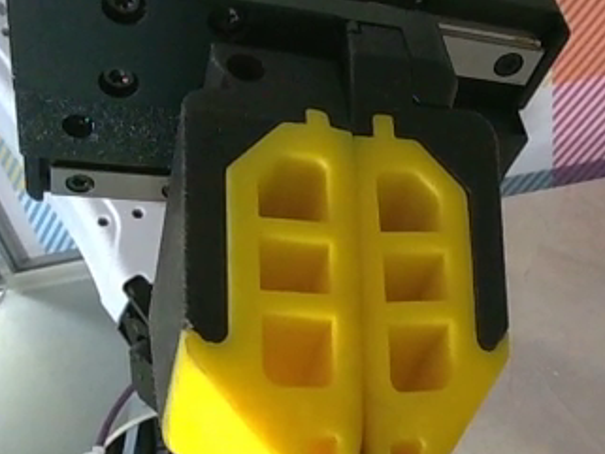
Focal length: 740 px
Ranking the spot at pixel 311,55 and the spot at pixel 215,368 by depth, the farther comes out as the spot at pixel 311,55.
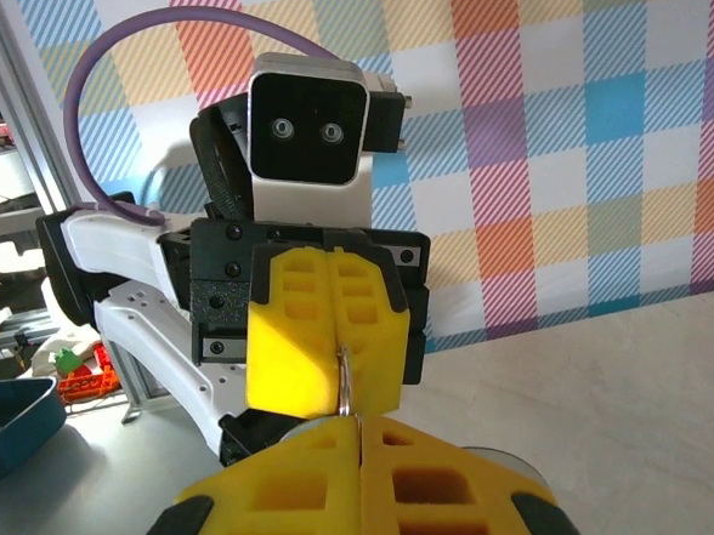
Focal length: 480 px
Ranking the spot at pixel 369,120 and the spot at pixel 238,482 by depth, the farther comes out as the spot at pixel 369,120.
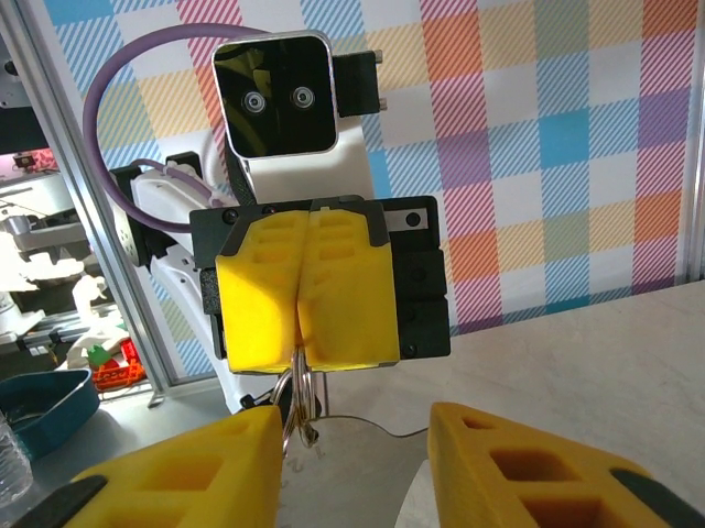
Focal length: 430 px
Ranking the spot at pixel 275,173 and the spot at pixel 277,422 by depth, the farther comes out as the spot at pixel 275,173.
